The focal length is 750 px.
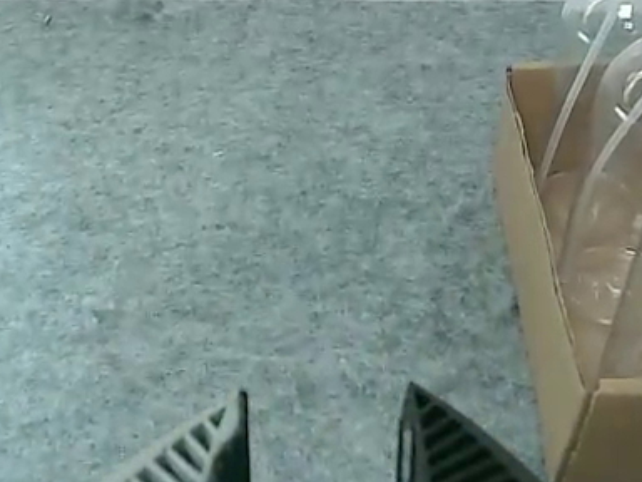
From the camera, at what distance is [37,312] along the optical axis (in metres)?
0.30

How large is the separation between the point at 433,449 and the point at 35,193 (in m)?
0.30

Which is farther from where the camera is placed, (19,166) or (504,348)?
(19,166)

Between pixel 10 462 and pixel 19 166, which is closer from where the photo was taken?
pixel 10 462

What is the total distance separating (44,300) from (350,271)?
12.5cm

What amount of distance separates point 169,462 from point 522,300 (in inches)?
7.64

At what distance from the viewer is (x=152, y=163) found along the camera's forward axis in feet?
1.22

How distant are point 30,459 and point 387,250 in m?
0.16

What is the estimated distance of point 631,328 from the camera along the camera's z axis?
8.47 inches

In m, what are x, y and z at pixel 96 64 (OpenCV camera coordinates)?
(-0.131, -0.102, 0.449)

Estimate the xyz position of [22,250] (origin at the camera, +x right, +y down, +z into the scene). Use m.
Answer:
(-0.130, 0.004, 0.332)

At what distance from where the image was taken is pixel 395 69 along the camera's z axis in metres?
0.42

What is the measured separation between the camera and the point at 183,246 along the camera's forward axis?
32.4 centimetres

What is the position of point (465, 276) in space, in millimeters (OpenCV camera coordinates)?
(57, 14, 298)

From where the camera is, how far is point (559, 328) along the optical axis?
0.22 m

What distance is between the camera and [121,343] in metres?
0.29

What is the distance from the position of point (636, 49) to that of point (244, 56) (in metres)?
0.26

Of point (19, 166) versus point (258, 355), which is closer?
point (258, 355)

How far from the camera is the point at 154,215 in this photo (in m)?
0.34

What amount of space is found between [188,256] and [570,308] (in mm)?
156

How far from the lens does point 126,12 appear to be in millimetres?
487
